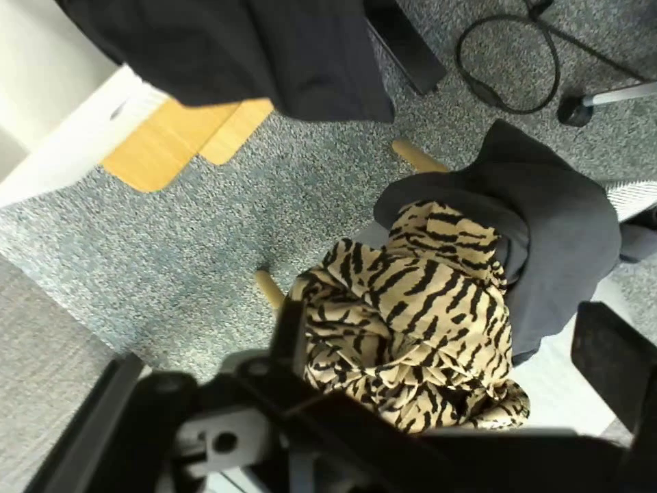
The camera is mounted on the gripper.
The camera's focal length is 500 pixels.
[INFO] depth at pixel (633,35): 43 in
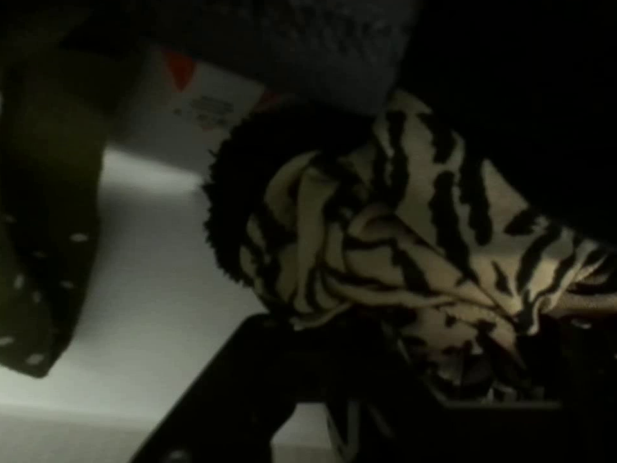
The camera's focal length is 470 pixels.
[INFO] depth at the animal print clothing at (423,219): 4 in
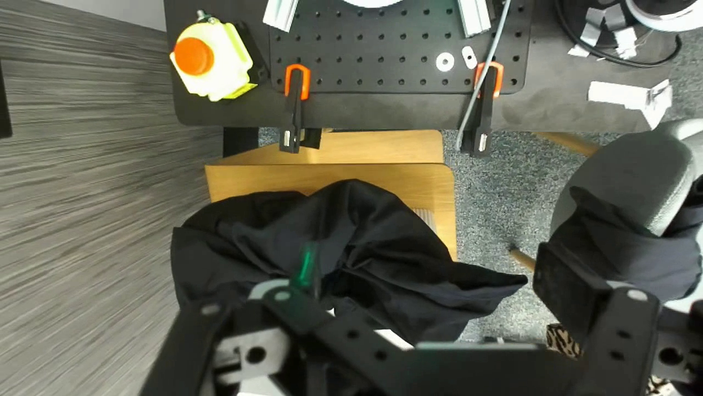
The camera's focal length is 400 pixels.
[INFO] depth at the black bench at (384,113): 20 in
